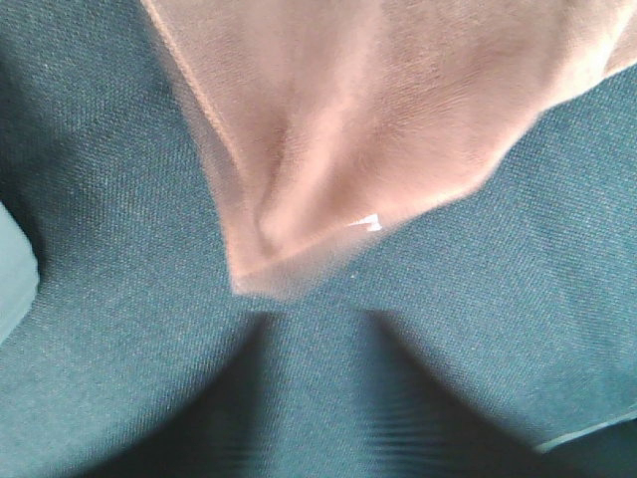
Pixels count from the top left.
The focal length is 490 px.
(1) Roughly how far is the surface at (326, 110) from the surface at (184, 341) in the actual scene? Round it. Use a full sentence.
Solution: As the crow flies, the surface at (326, 110) to the surface at (184, 341) is 14 cm.
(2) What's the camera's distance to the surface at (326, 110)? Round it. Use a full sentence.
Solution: Along the camera's viewing axis, the surface at (326, 110) is 20 cm out.
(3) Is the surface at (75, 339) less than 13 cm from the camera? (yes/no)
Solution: no
